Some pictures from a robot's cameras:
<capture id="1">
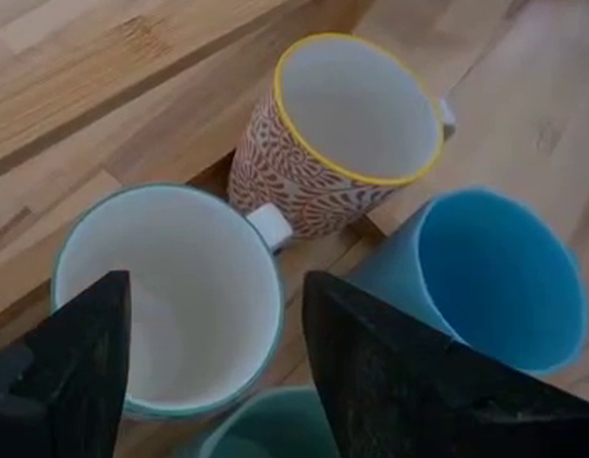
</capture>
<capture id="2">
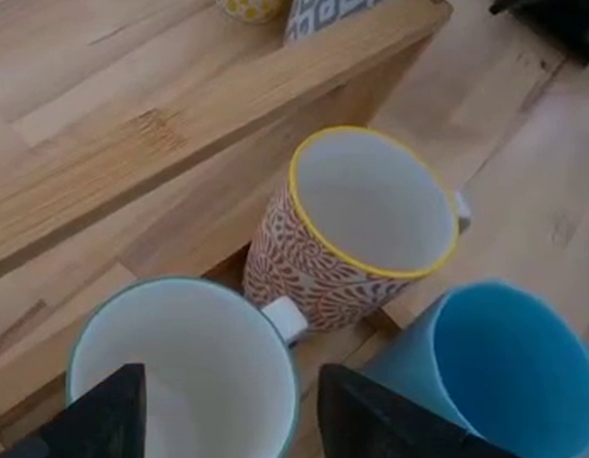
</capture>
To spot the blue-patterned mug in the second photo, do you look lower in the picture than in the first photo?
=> yes
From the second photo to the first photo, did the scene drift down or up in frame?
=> up
